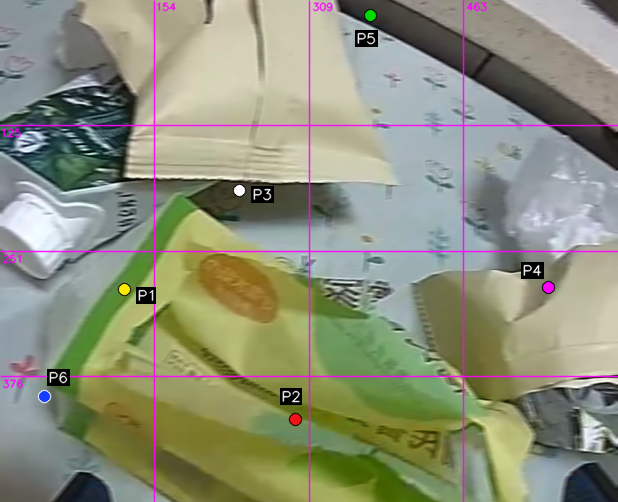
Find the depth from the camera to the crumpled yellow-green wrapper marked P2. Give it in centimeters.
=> 12.1 centimeters
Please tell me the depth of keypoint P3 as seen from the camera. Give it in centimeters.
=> 24.5 centimeters
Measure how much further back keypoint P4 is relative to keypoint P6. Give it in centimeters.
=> 2.9 centimeters
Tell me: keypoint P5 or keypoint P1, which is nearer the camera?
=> keypoint P1
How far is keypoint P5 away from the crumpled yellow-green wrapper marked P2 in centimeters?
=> 32.2 centimeters
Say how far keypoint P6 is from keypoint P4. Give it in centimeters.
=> 18.4 centimeters
